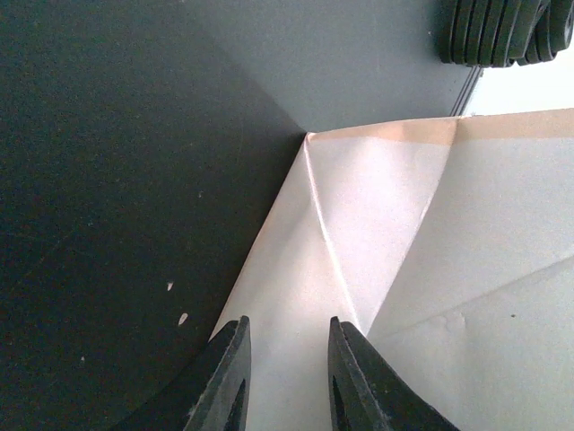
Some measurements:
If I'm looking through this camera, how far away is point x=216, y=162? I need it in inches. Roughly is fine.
5 in

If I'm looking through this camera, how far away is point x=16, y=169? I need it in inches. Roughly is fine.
3 in

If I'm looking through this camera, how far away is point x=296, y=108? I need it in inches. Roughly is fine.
6 in

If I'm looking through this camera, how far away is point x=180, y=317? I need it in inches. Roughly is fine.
5 in

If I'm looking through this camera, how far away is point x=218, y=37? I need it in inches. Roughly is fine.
4 in

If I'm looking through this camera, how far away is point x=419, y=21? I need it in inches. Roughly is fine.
10 in

